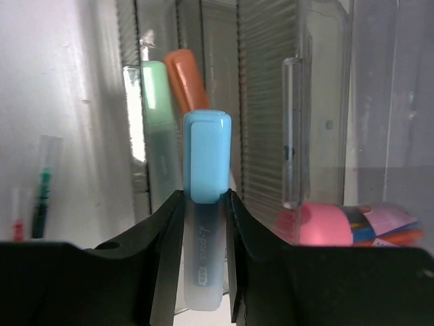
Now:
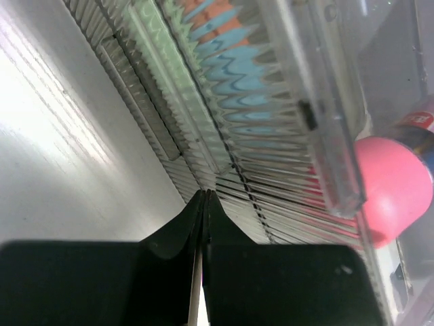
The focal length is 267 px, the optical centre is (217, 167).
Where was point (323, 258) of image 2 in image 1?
on the gripper
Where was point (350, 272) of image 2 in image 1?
on the gripper
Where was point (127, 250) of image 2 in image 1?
on the gripper
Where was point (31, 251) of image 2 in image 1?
on the gripper
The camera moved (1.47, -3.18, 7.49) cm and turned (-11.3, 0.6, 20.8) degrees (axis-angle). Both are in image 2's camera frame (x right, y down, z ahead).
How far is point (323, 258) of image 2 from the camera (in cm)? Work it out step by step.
Match in image 1: it moves with the camera, so can't triangulate
Estimated depth: about 3.3 cm
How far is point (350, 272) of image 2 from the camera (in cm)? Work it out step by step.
Match in image 1: it moves with the camera, so can't triangulate
Estimated depth: about 3.2 cm
